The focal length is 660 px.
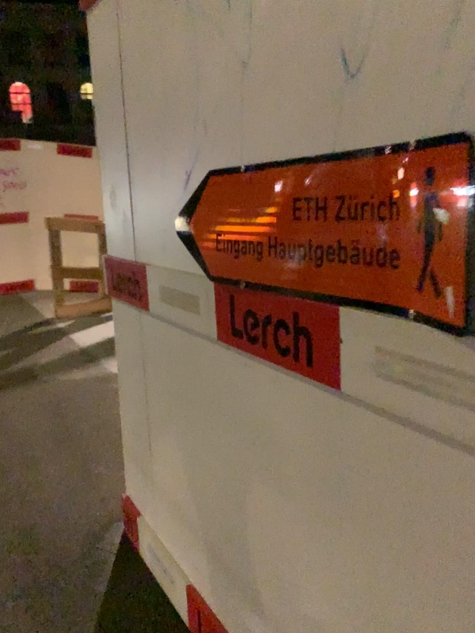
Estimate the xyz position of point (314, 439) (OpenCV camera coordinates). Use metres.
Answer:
(0.15, 0.23, 1.27)

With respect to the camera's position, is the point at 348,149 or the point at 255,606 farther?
the point at 255,606

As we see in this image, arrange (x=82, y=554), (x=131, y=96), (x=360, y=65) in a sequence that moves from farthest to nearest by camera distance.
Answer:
(x=82, y=554), (x=131, y=96), (x=360, y=65)

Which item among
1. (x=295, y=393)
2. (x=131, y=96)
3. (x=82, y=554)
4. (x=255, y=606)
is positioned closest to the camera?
(x=295, y=393)

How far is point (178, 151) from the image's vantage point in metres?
1.69

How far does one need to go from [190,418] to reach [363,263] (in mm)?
954

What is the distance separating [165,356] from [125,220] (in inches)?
17.5

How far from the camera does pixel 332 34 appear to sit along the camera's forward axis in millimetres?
1048

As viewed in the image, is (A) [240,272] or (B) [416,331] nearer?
(B) [416,331]

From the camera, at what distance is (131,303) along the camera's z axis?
7.14ft

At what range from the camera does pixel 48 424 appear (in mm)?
3910

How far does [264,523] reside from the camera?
1498 mm

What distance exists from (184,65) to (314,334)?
78 centimetres

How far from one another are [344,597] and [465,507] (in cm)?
43

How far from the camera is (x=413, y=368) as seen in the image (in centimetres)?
95

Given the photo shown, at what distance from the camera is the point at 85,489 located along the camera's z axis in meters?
3.05

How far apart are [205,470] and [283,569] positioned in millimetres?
414

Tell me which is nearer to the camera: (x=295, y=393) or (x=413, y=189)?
(x=413, y=189)

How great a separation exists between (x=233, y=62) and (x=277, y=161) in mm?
247

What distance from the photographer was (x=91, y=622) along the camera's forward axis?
2099 millimetres

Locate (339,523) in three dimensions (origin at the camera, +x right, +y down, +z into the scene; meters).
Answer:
(0.19, 0.38, 1.23)

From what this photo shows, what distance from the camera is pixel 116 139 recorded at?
2093 mm

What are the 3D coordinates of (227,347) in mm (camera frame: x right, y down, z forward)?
(-23, 70, 1524)
